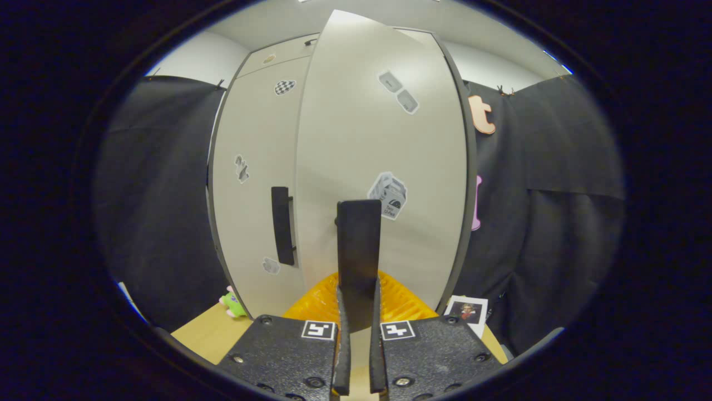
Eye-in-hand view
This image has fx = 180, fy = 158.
What is the distance between the camera and the photo card seen at column 467, row 312?
=> I'd say 47.2 cm.
Is the separation between the spot at column 466, row 291 and the camera under 35 cm? (yes/no)
=> No
distance camera the spot at column 243, row 161
=> It's 28.2 cm away.
